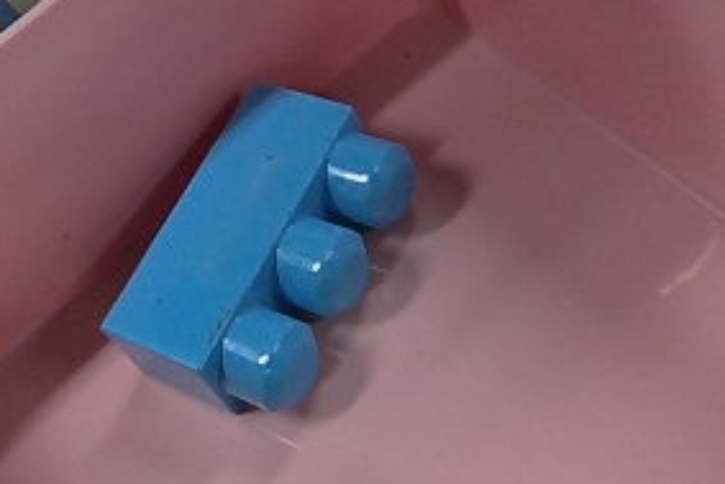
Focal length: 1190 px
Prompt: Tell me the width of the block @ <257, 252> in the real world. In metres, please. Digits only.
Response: 0.060

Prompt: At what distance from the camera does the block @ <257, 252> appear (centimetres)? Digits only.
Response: 34.8

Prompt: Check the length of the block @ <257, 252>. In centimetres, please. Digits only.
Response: 9.8

